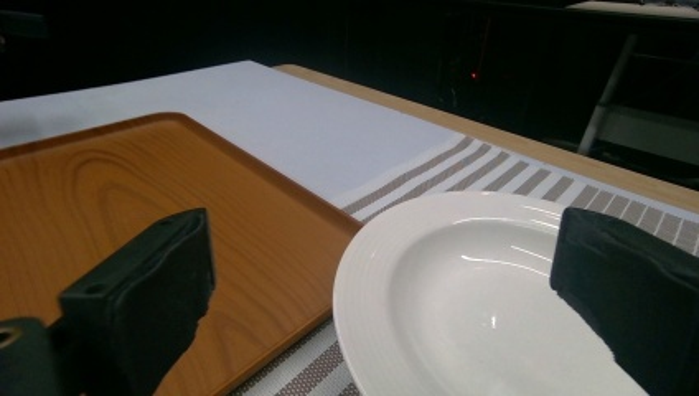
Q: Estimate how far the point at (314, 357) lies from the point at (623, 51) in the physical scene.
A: 160.9 cm
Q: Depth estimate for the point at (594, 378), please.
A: 18.0 cm
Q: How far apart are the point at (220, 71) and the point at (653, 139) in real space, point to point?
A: 151.1 cm
